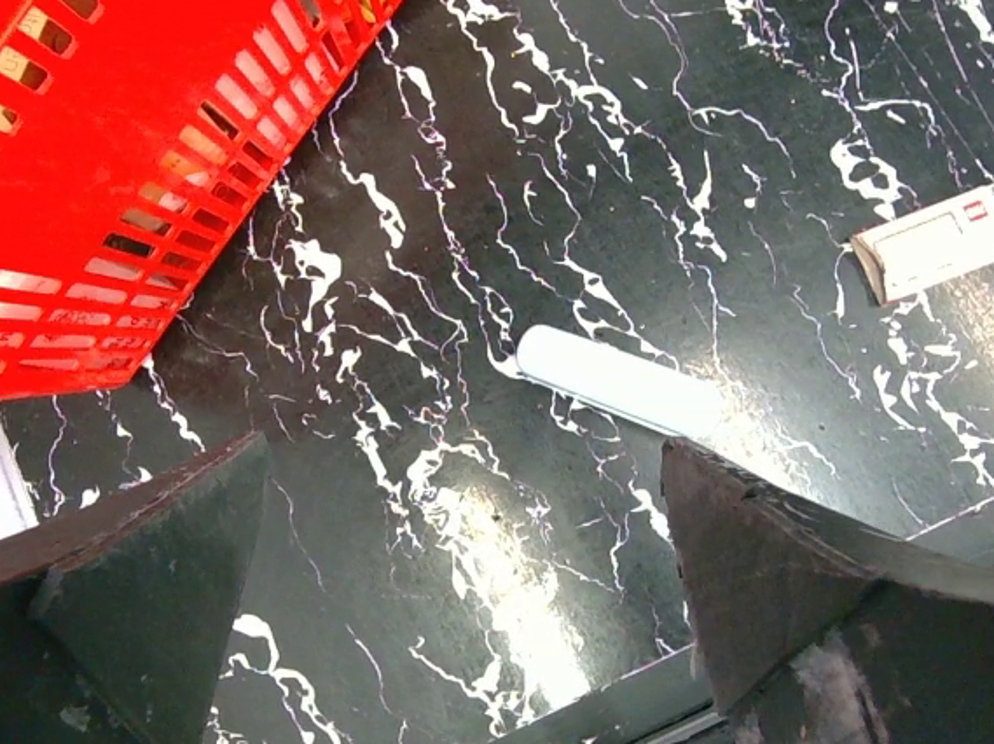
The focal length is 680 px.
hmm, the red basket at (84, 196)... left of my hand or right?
I'd say left.
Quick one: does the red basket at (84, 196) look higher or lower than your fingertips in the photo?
The red basket at (84, 196) is higher in the photo.
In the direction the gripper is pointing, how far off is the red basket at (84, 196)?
Close to 0.158 m.
